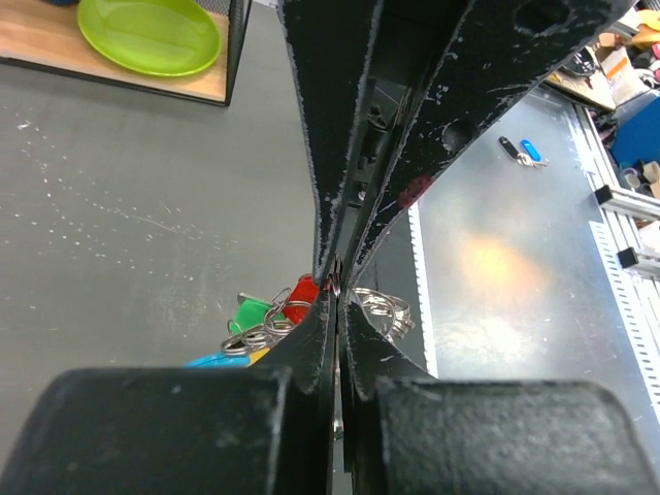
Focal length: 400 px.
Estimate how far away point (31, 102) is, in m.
0.398
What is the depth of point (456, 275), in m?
0.506
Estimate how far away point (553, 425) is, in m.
0.031
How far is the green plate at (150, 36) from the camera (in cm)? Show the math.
Actual size ≈ 14.5 cm
Edge pixels: (86, 38), (220, 38)
Size in the image = 220 − 86 = 134 px
Distance = focal length × actual size ÷ size in the image = 400 × 14.5 ÷ 134 = 43.3 cm
